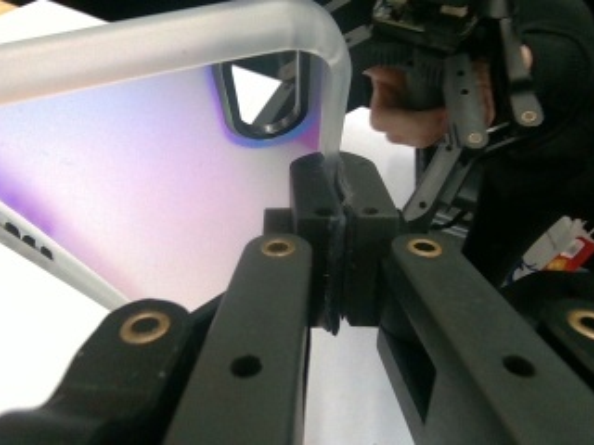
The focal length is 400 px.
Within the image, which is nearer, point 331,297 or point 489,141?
point 331,297

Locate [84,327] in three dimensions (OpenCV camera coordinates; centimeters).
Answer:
(-12.7, 6.3, 24.0)

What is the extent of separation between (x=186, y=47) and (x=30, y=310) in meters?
0.227

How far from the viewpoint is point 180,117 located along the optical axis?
0.375 feet

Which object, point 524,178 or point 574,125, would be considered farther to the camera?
point 524,178

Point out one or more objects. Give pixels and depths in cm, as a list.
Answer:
- case [140, 184]: 13.2 cm

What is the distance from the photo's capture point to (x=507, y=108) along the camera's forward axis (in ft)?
0.545

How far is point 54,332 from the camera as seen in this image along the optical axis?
0.766 feet

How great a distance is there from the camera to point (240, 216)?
0.163 meters

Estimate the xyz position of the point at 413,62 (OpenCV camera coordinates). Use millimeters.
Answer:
(58, -81, 201)

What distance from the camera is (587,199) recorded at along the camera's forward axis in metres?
0.327

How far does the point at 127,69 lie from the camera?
0.081 metres

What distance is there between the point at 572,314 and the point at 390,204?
41mm

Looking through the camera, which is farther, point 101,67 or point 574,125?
point 574,125

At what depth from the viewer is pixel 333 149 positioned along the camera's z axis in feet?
0.369

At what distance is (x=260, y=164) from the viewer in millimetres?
141

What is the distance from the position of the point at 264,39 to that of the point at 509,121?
125 millimetres

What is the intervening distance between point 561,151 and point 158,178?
10.84 inches
